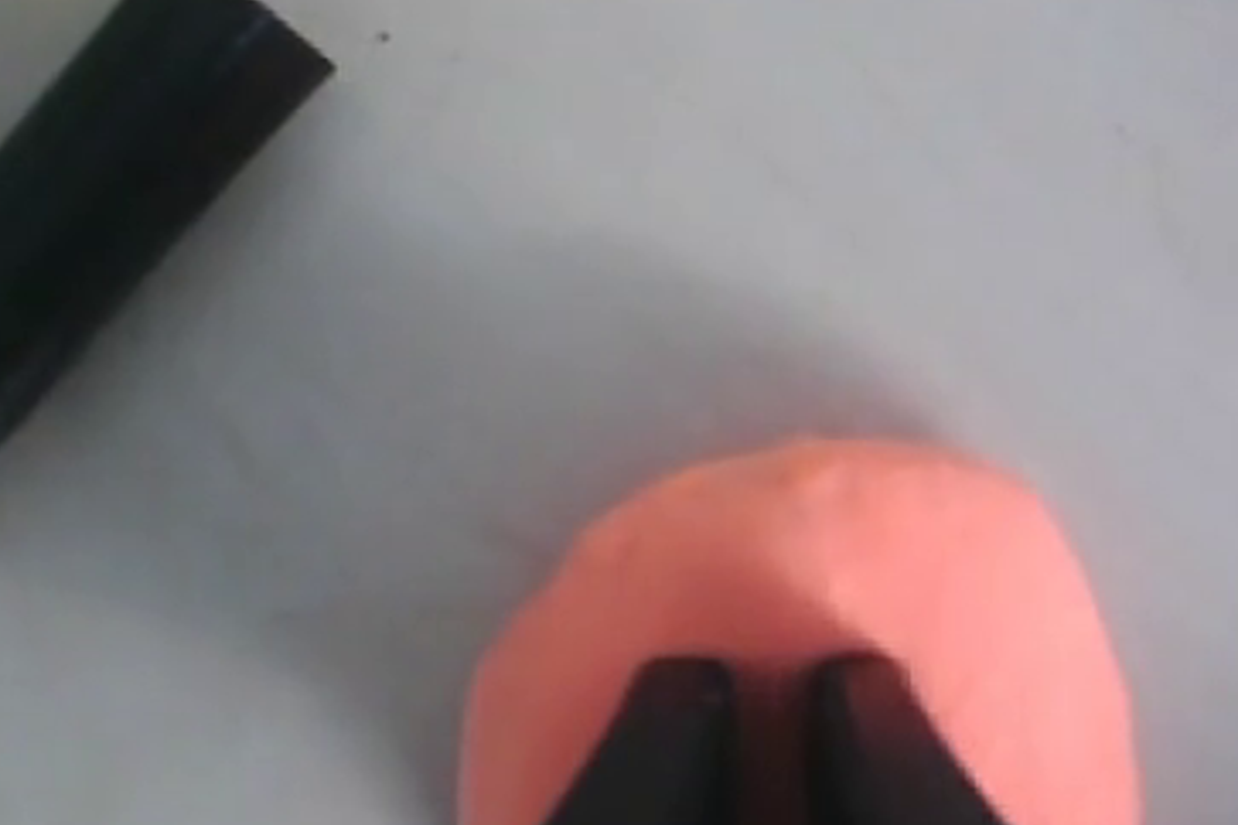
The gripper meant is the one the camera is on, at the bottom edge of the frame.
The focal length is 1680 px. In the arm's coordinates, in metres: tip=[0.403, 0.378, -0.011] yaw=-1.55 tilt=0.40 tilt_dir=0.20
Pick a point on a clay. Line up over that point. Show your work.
Clay: pixel (782, 557)
Spot straight below the gripper: (780, 790)
Offset right in the image ≈ -0.001 m
Offset up in the image ≈ 0.016 m
Image right, in the arm's axes = (cos(yaw), sin(yaw)) = (cos(-1.55), sin(-1.55)) = (0.021, -1.000)
Image up, in the arm's axes = (-sin(yaw), cos(yaw)) = (1.000, 0.021)
Move = offset right · image right + offset up · image up = -0.001 · (0.021, -1.000) + 0.016 · (1.000, 0.021) = (0.016, 0.001) m
New position = tip + move = (0.403, 0.378) + (0.016, 0.001) = (0.419, 0.379) m
Distance to move = √(0.016² + 0.001²) = 0.016 m
Lined up already (within 0.02 m)? 0.016 < 0.02, so yes
